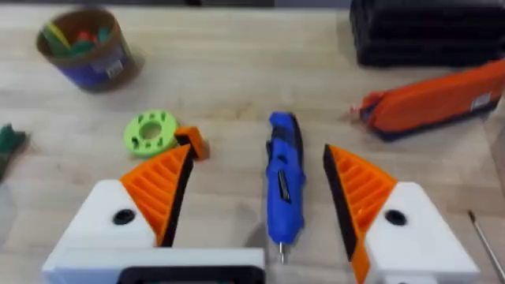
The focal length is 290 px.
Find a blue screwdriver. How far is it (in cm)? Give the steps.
Pixel: (285, 145)
Edge pixels: (268, 187), (301, 187)
Apparent span = 301 − 268 = 33 px
Physical span ≈ 4.5 cm
Distance from the camera = focal length × physical span ÷ apparent span = 290 × 4.5 ÷ 33 = 39.5 cm
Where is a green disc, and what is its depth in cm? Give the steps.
Pixel: (147, 136)
Edge pixels: (125, 145), (175, 120)
Apparent span = √((175 − 125)² + (145 − 120)²) = 56 px
Physical span ≈ 8.7 cm
Distance from the camera = focal length × physical span ÷ apparent span = 290 × 8.7 ÷ 56 = 45.1 cm
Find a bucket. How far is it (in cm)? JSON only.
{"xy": [97, 69], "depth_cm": 49.5}
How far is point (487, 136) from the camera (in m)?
0.46
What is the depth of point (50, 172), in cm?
46.5
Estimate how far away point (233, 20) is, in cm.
64.2
